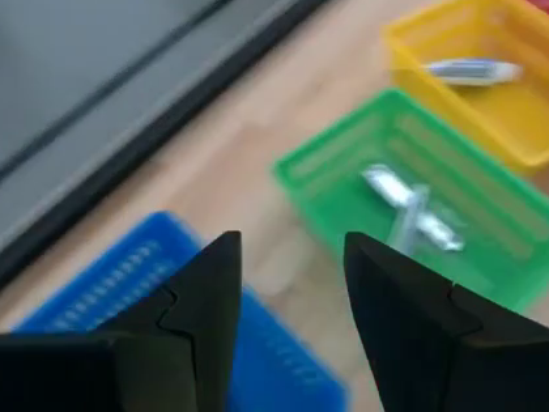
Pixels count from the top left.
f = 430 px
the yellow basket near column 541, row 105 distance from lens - 0.338 m
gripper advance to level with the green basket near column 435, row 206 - 0.180 m
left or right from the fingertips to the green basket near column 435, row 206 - right
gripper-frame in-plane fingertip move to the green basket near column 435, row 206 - 0.116 m to the right, 0.064 m down
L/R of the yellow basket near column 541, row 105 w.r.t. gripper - right
